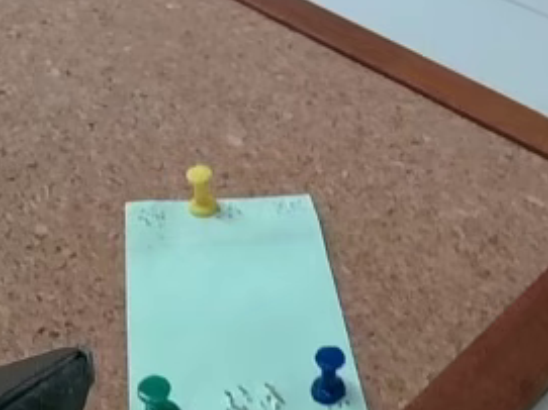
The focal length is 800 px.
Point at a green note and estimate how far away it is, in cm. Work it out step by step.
Position in the image: (231, 318)
Opposite edges: (126, 321), (342, 312)
Span in pixels = √((342 - 126)² + (321 - 312)²) = 216 px
True span ≈ 5.1 cm
Distance from the camera = focal length × true span / span in pixels = 800 × 5.1 / 216 = 18.9 cm
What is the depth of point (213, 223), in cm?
21.1
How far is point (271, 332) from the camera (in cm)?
18.6
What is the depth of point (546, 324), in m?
0.191
